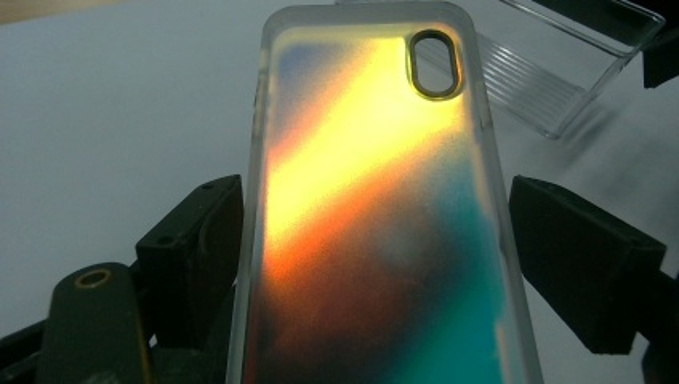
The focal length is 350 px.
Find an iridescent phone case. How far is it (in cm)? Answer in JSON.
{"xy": [380, 300], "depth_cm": 7.9}
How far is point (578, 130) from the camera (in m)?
0.281
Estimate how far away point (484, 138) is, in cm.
9.2
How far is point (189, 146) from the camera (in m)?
0.216
